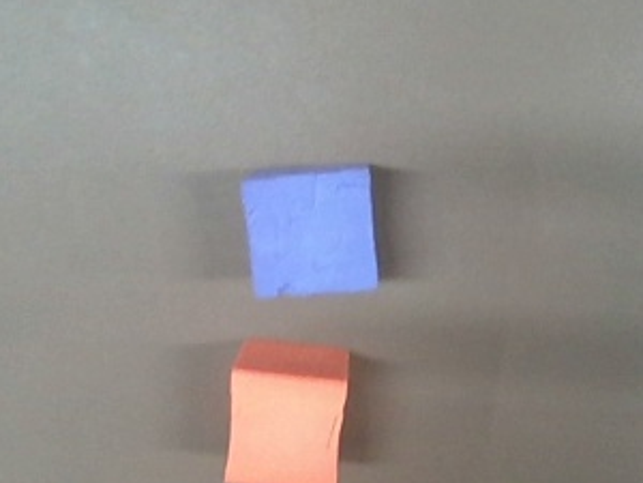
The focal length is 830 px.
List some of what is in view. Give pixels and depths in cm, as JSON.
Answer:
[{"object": "purple-blue cube", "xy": [311, 232], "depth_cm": 40.8}, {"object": "orange block", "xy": [290, 419], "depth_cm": 42.6}]

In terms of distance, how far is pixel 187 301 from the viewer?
47.7cm

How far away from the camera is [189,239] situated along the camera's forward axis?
1.546ft

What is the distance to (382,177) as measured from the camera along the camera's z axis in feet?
1.507

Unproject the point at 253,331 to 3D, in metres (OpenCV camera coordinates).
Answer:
(-0.038, 0.052, 0.478)

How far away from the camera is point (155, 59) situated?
0.457m

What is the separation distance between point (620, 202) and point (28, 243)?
1.083ft

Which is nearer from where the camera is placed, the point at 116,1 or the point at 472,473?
the point at 116,1

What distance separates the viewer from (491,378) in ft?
1.555

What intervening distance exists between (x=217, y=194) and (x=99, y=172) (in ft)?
0.215

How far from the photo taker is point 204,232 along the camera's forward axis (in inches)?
18.51

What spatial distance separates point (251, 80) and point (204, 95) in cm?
2.7

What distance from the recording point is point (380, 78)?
0.451 m

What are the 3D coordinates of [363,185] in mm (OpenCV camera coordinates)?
(20, -26, 403)

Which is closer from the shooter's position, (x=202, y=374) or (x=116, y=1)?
(x=116, y=1)

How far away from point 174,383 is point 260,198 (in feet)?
0.467

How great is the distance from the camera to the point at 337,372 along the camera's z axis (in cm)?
43.5
